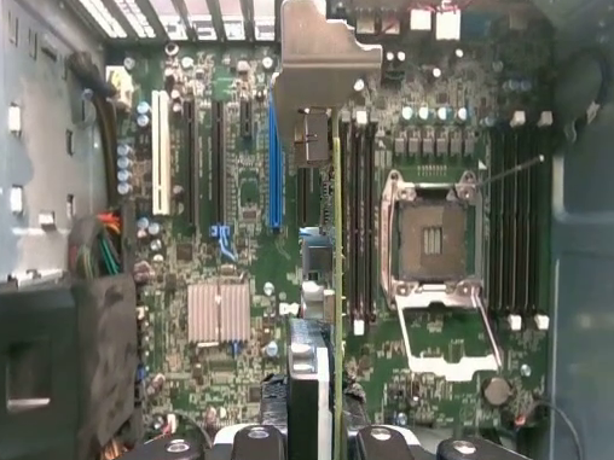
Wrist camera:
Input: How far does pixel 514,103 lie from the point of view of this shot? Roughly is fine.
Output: about 14in
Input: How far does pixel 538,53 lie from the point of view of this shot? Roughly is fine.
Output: about 14in
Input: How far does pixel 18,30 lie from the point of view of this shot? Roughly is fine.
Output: about 9in
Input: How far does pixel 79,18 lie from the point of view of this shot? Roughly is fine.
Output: about 12in
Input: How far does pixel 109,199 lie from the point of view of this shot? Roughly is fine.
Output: about 13in
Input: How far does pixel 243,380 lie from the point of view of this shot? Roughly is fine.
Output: about 14in
